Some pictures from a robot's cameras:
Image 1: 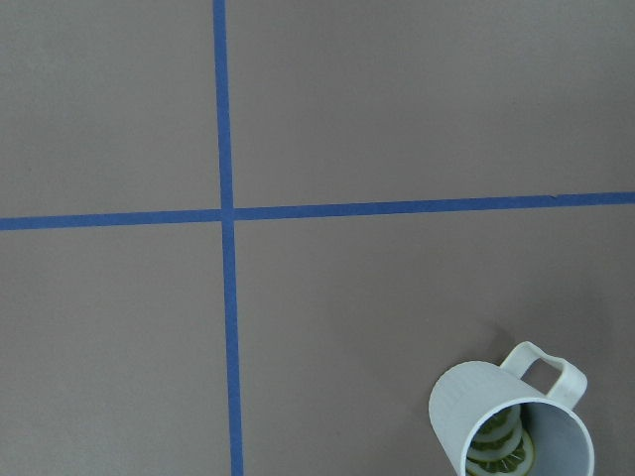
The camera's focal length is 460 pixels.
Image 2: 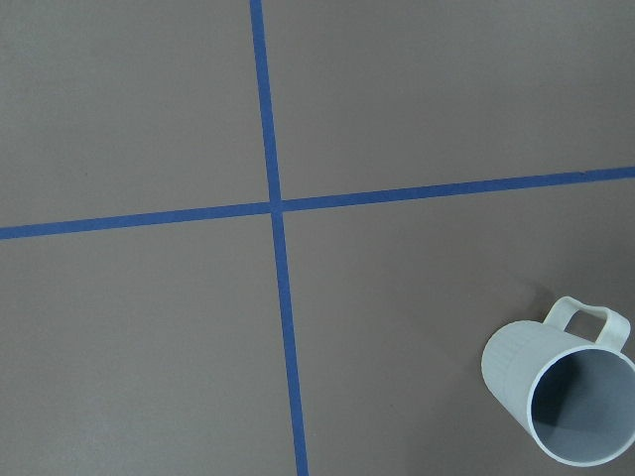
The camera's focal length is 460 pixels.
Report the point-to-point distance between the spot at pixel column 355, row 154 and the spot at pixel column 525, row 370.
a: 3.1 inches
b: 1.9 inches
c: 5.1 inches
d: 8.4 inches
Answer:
d
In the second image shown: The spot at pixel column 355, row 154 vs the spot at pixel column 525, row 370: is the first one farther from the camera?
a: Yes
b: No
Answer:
a
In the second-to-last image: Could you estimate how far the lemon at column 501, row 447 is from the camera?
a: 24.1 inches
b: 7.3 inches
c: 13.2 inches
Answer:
c
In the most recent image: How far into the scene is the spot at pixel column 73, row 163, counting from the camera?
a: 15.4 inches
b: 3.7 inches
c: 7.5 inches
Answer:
a
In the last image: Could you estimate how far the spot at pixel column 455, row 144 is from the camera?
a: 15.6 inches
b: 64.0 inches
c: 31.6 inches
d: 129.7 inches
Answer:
a
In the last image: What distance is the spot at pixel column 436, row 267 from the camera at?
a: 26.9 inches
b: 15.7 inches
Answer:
b
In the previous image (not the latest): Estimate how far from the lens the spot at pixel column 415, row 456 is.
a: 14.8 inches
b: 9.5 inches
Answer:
a
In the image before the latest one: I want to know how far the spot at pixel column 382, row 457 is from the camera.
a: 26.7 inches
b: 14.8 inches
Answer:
b
